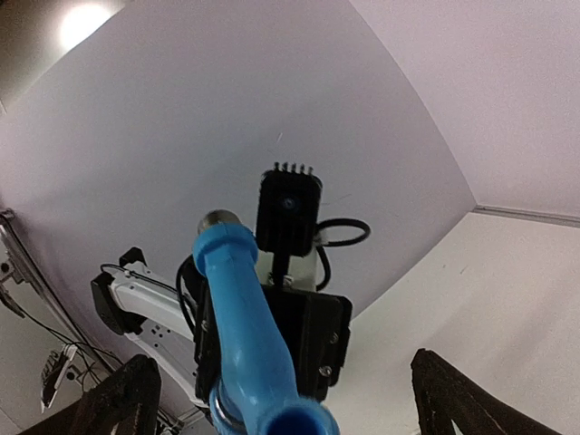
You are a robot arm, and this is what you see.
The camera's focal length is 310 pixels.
[INFO] range to the spot at pixel (519, 240): 53.4 centimetres
[INFO] more remote of the spot at pixel (420, 76) and the spot at pixel (284, 175): the spot at pixel (420, 76)
[INFO] nearer the camera, the spot at pixel (220, 102) or the spot at pixel (334, 357): the spot at pixel (334, 357)
[INFO] the spot at pixel (187, 406) or the spot at pixel (182, 352) in front: the spot at pixel (182, 352)
